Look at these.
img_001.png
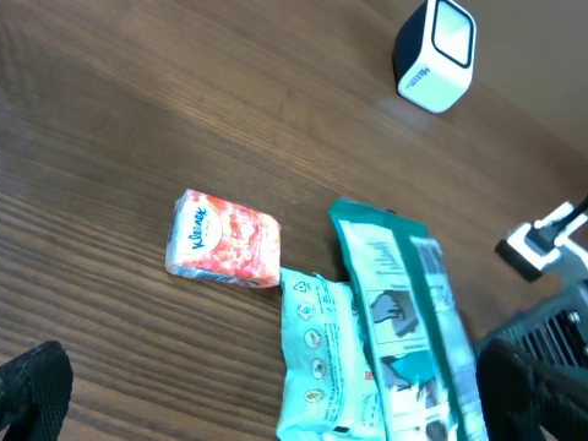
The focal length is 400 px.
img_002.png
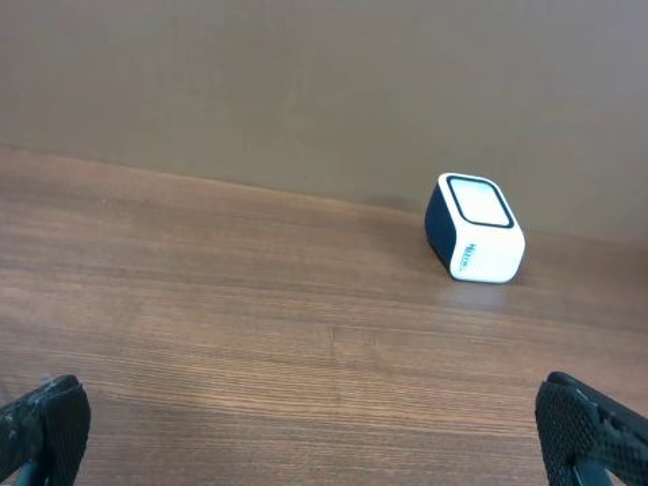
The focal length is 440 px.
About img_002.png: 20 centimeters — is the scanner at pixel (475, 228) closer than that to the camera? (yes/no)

No.

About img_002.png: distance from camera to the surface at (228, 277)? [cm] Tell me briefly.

Somewhere near 41.6 centimeters.

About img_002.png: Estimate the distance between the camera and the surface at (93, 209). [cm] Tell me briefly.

Roughly 46.8 centimeters from the viewpoint.

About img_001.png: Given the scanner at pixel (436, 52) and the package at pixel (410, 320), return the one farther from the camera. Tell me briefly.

It's the scanner.

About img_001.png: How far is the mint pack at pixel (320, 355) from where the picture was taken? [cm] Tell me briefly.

That's 25.3 centimeters.

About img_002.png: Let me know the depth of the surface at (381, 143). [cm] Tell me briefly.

Roughly 59.5 centimeters from the viewpoint.

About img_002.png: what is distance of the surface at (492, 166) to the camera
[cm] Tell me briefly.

62.6 centimeters, roughly.

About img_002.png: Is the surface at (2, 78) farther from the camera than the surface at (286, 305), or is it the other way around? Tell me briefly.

The surface at (2, 78), it's more distant.

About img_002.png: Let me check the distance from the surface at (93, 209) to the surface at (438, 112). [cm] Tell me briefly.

approx 43.5 centimeters

